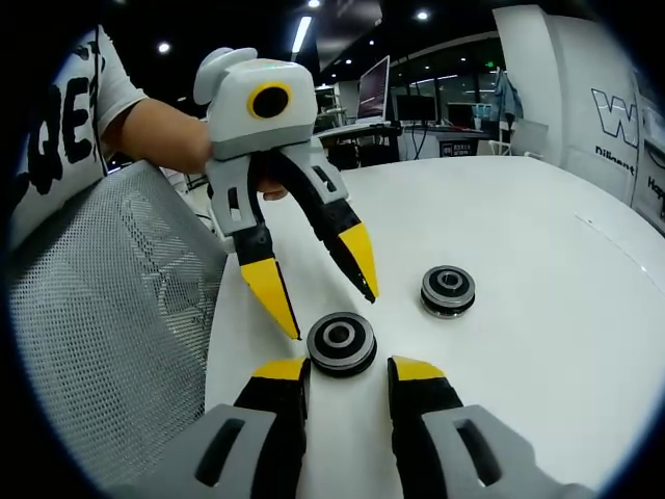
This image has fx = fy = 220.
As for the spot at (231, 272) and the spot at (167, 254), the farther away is the spot at (231, 272).
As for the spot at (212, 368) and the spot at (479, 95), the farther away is the spot at (479, 95).
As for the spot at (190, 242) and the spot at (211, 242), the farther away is the spot at (211, 242).
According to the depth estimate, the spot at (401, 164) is 53 cm from the camera.
